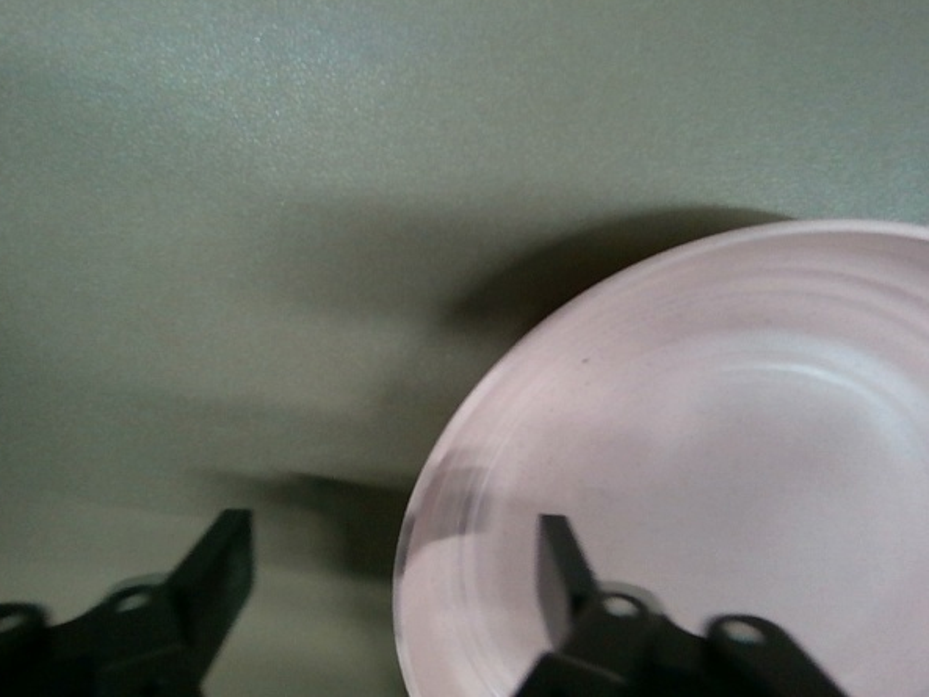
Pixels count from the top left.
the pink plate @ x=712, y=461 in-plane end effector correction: right by 90 mm; up by 23 mm
